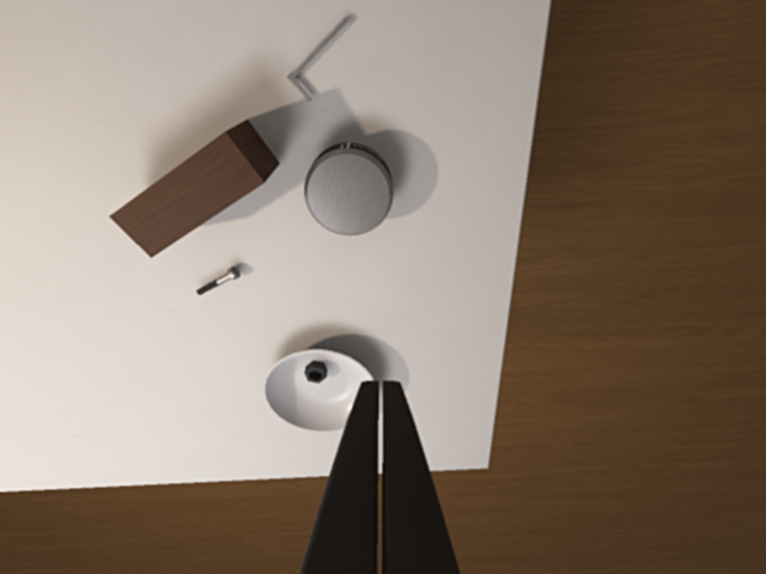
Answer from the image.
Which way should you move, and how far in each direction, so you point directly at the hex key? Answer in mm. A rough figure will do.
left: 58 and up: 93
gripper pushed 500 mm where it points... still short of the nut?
No
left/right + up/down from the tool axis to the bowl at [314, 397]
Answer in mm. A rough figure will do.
left: 94 and down: 316
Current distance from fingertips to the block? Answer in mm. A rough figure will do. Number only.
281
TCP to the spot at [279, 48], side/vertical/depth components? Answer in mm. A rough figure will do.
left: 88, up: 99 and forward: 302
